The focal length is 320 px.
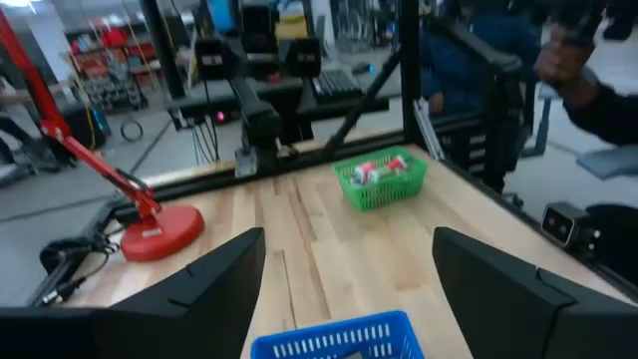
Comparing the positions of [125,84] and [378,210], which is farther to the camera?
[125,84]

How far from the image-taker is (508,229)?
0.47 metres

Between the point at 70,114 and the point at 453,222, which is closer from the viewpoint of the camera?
the point at 453,222

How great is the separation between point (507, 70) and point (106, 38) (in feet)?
18.08

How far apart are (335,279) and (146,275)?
12.27 inches

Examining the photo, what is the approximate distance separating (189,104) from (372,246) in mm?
831

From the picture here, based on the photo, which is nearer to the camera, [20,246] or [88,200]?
[20,246]

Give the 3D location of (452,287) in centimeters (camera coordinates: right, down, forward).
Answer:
(3.8, 3.1, 9.4)

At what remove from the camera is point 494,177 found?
0.89 meters

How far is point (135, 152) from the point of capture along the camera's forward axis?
3.86 meters

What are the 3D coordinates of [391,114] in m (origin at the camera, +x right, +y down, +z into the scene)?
(0.223, -0.220, 1.038)

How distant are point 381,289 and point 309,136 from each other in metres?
0.75

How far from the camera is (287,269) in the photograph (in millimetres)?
477

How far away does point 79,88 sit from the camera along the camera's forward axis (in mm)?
4612

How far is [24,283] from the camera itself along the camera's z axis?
6.414ft

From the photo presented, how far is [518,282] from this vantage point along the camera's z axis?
0.222 ft

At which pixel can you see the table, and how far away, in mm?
[339,254], 488 mm

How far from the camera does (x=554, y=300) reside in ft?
0.20
